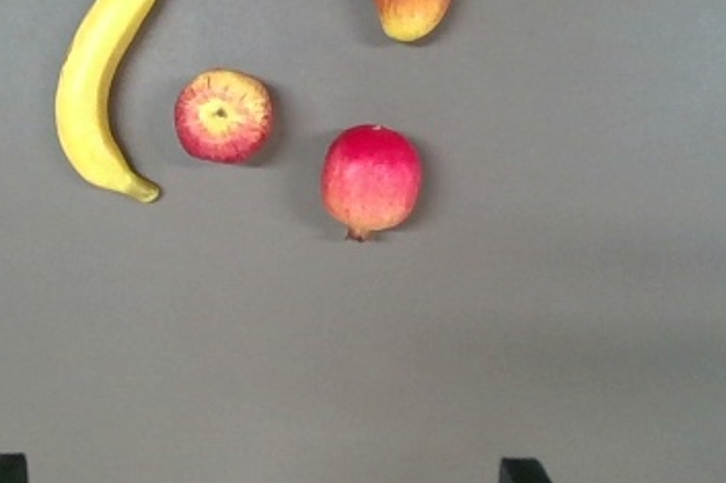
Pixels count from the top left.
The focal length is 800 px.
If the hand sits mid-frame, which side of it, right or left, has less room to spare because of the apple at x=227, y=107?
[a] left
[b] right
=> [a]
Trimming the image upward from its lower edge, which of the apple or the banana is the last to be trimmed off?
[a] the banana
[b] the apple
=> [a]
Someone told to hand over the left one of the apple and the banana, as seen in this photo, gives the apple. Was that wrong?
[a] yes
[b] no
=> [a]
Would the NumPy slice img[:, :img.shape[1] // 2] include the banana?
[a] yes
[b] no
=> [a]
